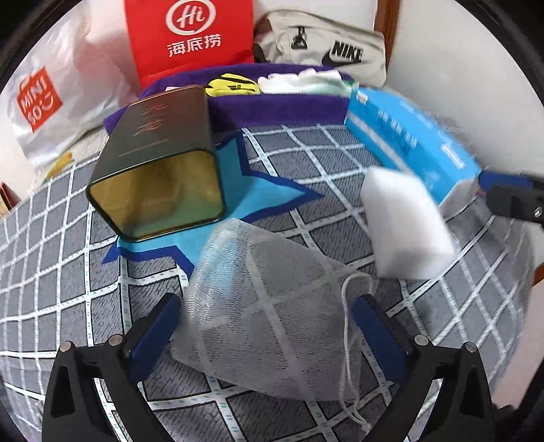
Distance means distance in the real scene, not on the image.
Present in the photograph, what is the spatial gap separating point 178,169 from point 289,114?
0.160 meters

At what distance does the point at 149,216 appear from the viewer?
0.117m

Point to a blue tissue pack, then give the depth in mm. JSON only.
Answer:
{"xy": [408, 146], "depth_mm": 139}

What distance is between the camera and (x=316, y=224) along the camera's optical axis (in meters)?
0.141

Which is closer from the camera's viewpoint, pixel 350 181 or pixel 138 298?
pixel 138 298

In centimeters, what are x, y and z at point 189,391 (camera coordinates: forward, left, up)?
(8.1, 4.1, -8.0)

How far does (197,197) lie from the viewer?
118mm

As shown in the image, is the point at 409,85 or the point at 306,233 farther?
the point at 409,85

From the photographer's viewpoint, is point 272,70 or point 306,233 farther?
point 272,70

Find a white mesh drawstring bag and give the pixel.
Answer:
[272,313]

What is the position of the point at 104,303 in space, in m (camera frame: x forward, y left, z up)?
(0.102, 0.109, -0.045)

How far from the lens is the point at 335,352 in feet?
0.314

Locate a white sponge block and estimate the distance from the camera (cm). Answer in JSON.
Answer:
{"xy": [405, 224], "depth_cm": 10.2}

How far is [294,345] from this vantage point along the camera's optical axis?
98mm

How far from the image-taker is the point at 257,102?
0.181 m

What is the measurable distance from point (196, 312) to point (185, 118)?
116 millimetres

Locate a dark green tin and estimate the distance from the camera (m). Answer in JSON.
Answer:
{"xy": [163, 160], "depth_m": 0.088}

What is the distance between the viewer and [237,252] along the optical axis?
12.6 cm

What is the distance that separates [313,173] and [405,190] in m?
0.078

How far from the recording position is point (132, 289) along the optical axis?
10.9cm

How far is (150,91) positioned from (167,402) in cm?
36.6
